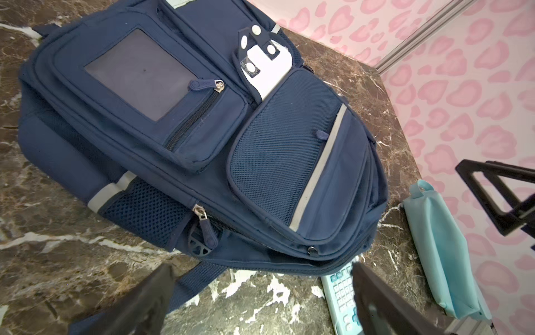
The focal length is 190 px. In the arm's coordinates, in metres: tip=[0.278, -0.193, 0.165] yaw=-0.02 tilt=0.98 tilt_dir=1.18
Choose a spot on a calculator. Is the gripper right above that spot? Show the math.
Calculator: at (337, 283)
Where the gripper would land: (196, 265)
Gap right in the image ≈ 0.214 m
Gap up in the image ≈ -0.028 m
Image right, in the arm's axes = (cos(yaw), sin(yaw)) = (cos(-0.02), sin(-0.02)) = (1.000, -0.020)
Image up, in the arm's axes = (-sin(yaw), cos(yaw)) = (0.020, 1.000)
Move = gap right * image right + gap up * image up = 0.214 * (1.000, -0.020) + (-0.028) * (0.020, 1.000) = (0.213, -0.032) m
Target = tip + move = (0.278, -0.193) + (0.213, -0.032) = (0.491, -0.225) m
Distance to move = sqrt(0.213^2 + (-0.032)^2) = 0.215 m
Lined up (within 0.02 m)? 0.215 >= 0.02, so no
